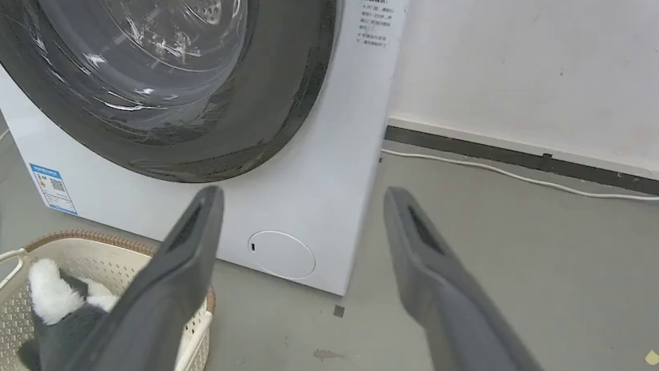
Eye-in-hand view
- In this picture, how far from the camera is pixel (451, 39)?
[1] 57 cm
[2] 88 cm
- 2
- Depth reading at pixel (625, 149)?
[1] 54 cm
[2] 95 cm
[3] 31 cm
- 2
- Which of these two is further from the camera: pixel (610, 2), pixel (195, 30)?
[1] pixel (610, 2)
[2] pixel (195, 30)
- 1
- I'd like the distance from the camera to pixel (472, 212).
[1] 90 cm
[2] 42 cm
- 1
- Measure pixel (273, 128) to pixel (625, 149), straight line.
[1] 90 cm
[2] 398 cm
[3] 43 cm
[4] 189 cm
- 1
